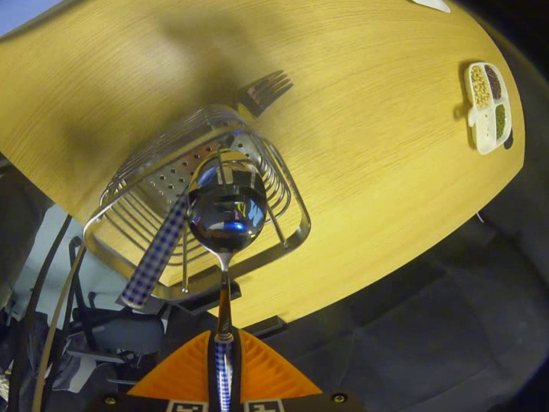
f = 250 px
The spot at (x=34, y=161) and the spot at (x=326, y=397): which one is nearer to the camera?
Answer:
spot at (x=326, y=397)
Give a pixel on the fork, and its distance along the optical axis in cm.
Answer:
(x=155, y=253), 12.3cm
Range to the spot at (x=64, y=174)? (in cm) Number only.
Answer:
16.2
